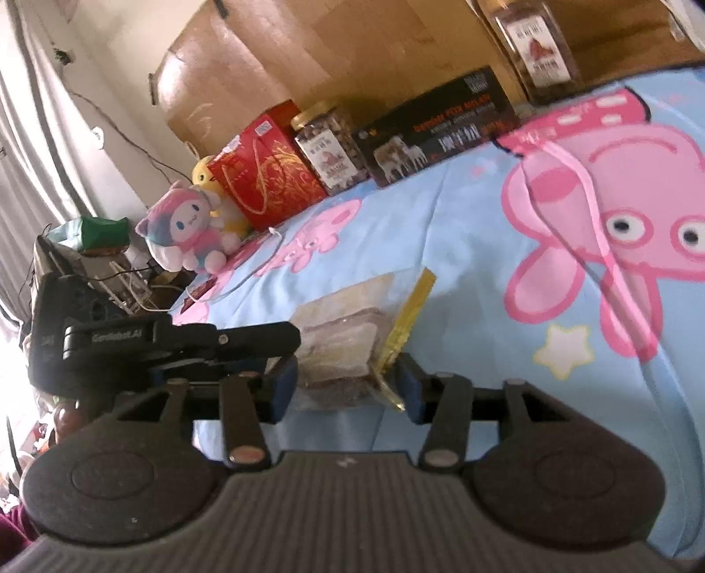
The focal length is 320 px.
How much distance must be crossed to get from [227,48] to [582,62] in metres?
0.68

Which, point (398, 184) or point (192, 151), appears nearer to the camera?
point (398, 184)

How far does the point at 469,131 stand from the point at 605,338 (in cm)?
29.9

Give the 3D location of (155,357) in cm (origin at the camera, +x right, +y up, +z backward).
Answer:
(-9.2, -3.7, -14.0)

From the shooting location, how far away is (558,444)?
0.05 m

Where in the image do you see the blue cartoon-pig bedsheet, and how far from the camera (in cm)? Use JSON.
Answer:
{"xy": [484, 265], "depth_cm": 17.6}

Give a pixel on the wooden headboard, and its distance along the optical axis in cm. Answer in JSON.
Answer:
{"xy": [352, 49], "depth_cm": 48.3}

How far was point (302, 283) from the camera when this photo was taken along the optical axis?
0.31 metres

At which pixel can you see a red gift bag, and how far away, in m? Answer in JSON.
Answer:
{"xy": [264, 165], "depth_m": 0.565}

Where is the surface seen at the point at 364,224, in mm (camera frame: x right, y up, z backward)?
(22, 61, -339)

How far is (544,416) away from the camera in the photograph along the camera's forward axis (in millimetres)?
68

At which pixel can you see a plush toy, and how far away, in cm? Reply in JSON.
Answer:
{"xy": [184, 232], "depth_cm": 57.8}

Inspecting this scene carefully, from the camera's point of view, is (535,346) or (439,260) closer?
(535,346)

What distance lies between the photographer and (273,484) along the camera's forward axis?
0.05 m

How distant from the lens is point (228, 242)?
65.5 cm

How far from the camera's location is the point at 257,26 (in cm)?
49.3

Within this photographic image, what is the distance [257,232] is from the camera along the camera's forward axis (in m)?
0.71

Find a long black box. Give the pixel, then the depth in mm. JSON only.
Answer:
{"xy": [440, 128], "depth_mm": 333}

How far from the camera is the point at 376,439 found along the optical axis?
0.444 ft

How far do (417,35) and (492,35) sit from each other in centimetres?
12.9

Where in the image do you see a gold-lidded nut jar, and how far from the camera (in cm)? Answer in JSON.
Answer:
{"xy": [330, 148], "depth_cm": 49.4}

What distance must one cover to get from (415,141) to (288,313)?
0.24m

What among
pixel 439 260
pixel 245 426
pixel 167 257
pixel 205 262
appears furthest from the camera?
pixel 205 262
